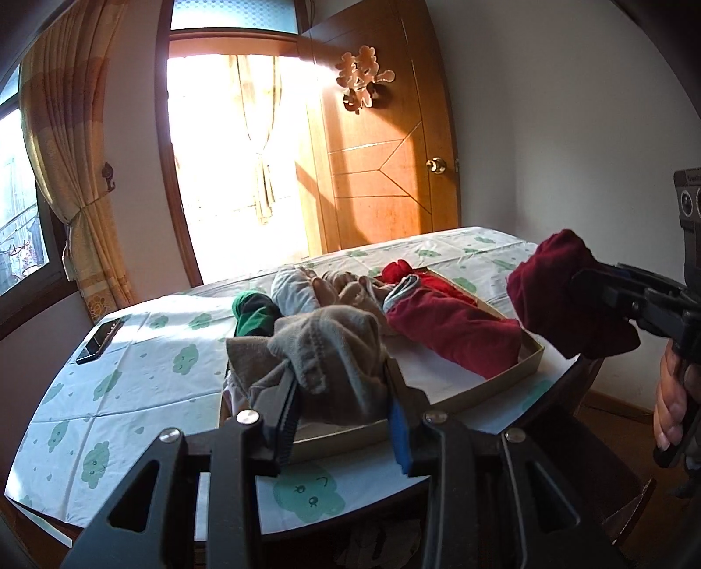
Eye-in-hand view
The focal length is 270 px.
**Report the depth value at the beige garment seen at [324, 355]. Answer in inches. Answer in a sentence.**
From where the picture was taken, the beige garment seen at [324, 355] is about 3.8 inches away.

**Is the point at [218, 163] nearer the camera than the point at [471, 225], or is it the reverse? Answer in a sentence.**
Of the point at [218, 163] and the point at [471, 225], the camera is closer to the point at [471, 225].

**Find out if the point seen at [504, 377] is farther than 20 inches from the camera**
no

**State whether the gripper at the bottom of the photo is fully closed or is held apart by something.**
Held partly open by cloth

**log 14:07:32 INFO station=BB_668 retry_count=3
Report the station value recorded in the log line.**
The station value is BB_668.

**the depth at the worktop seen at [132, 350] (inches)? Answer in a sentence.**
The worktop seen at [132, 350] has a depth from the camera of 13.7 inches.

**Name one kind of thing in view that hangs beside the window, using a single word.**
Curtain

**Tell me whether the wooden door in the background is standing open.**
Yes, the wooden door is open.

